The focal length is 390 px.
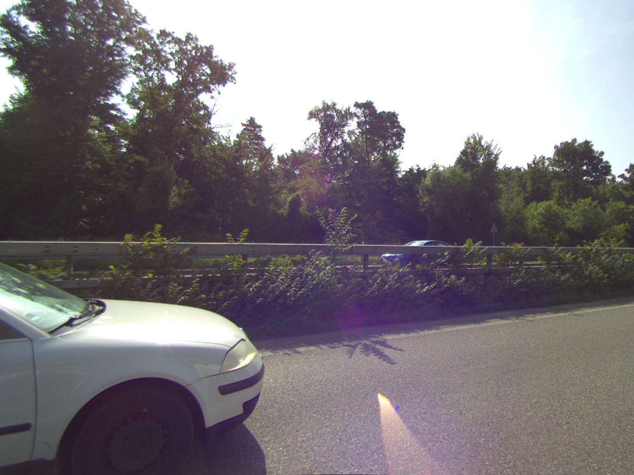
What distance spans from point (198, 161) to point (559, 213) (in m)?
52.3

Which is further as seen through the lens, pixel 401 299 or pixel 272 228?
pixel 272 228

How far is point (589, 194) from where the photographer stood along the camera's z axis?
210 ft

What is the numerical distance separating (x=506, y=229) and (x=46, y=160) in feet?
163

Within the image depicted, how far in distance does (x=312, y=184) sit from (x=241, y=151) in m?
7.53

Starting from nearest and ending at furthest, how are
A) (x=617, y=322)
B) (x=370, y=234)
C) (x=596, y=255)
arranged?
(x=617, y=322) < (x=596, y=255) < (x=370, y=234)

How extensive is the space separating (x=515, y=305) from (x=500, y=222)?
132 feet

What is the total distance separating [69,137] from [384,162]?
108 feet

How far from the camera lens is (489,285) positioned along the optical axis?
8831mm

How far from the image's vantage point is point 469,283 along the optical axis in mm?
8402

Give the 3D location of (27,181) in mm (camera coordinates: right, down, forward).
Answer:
(-20643, -3885, 29461)

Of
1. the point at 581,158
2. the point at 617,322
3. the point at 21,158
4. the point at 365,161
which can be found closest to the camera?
the point at 617,322

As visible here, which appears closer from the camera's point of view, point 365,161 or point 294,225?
point 294,225

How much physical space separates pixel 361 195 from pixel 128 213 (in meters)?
30.5

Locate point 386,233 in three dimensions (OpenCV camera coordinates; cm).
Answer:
(747, -43, 4151)

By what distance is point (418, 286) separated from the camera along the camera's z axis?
25.4 ft

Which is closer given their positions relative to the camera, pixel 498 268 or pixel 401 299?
pixel 401 299

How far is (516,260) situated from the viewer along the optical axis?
32.9ft

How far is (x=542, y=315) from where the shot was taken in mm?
7493

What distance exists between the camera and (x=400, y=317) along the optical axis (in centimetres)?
730

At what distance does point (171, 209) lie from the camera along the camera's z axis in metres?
31.7

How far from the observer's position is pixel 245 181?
35.7 m

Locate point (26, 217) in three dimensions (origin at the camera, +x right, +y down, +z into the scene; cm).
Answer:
(-2027, -134, 2882)
